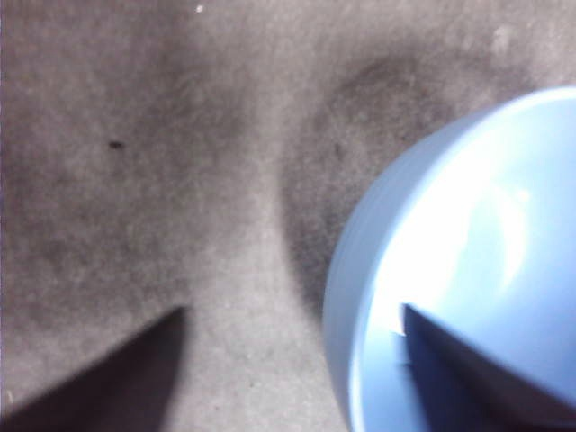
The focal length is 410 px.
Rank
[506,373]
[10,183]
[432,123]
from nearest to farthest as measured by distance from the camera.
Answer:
[506,373]
[10,183]
[432,123]

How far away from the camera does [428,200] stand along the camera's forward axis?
15.4cm

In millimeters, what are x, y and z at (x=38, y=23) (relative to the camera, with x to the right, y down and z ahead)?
(-70, -53, 112)

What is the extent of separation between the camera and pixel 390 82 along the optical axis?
0.503 ft

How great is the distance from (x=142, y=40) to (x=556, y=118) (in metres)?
0.129

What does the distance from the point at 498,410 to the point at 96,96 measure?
0.125 m

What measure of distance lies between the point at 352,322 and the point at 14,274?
0.098m

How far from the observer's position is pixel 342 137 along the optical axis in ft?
0.492

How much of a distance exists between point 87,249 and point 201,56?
0.069 metres

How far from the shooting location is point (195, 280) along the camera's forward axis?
13.8 cm

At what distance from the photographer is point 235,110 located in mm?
134

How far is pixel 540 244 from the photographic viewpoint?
0.547ft

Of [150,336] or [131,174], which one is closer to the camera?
[150,336]

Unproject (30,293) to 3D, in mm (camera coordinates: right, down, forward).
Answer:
(-78, 23, 121)

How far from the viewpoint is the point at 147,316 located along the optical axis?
0.135 metres

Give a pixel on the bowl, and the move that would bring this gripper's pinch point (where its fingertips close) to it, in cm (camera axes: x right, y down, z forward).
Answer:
(467, 225), offset (6.7, -2.6, 3.9)

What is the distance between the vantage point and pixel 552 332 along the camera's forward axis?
0.543ft

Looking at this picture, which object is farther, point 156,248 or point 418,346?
point 156,248
